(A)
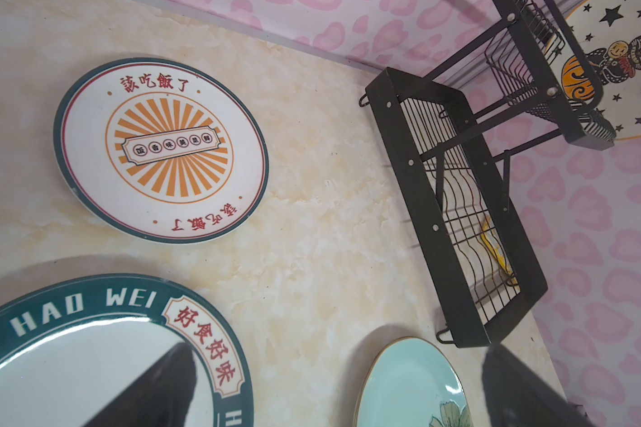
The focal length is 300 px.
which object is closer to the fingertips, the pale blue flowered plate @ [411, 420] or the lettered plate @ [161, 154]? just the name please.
The lettered plate.
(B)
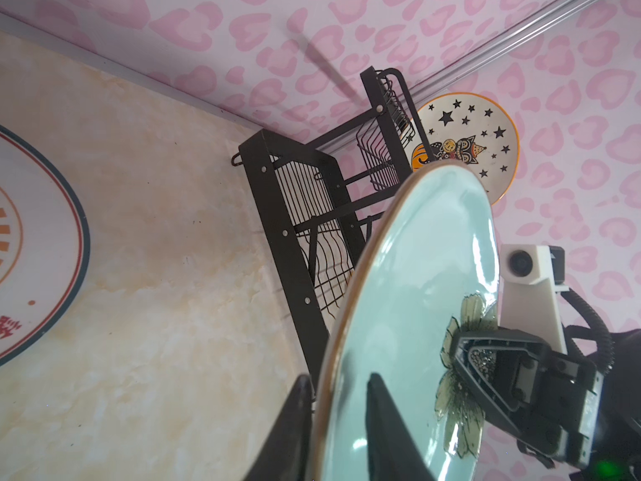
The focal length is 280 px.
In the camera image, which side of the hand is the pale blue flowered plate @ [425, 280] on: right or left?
Right.
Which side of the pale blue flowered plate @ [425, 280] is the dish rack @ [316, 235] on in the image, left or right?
Left.
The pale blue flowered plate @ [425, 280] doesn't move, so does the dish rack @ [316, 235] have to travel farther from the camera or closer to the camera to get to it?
Closer.
